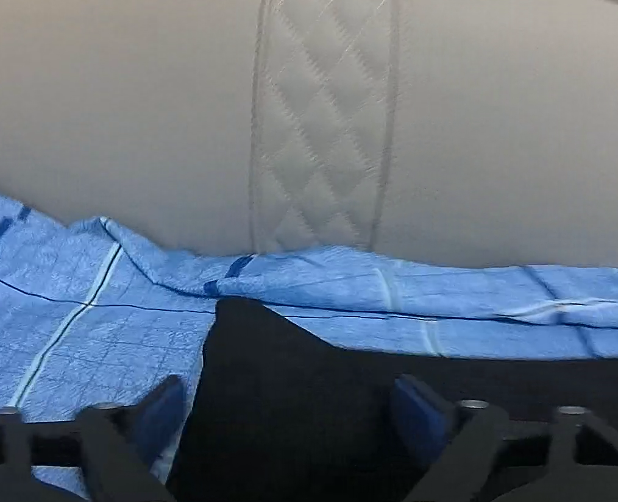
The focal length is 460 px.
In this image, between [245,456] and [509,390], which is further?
[509,390]

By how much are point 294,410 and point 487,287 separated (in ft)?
0.549

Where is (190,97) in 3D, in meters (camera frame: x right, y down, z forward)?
(-0.075, -0.099, 0.271)

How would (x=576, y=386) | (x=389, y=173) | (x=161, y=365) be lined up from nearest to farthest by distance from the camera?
1. (x=576, y=386)
2. (x=161, y=365)
3. (x=389, y=173)

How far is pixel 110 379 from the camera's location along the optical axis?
0.201m

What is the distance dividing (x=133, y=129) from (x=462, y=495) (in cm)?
28.7

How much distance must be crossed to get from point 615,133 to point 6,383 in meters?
0.416

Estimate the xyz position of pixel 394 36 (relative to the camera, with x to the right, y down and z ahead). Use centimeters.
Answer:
(5.3, -13.2, 25.4)

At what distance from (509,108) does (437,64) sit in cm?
5.5

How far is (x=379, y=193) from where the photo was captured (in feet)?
0.911

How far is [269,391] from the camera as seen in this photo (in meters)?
0.150

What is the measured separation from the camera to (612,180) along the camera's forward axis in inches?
10.76

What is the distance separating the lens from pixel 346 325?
0.807 ft

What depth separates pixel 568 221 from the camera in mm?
280

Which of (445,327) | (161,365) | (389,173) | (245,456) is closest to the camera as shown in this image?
(245,456)

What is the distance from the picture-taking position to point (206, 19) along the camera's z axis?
260 mm

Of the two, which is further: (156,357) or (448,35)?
(448,35)

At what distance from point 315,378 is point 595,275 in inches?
9.49

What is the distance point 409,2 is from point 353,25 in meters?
0.041

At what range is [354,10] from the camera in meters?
0.252

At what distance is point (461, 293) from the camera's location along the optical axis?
259 millimetres

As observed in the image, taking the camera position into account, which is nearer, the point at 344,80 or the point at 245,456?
the point at 245,456

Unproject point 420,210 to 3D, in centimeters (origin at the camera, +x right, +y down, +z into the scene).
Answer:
(7.0, -2.6, 28.0)
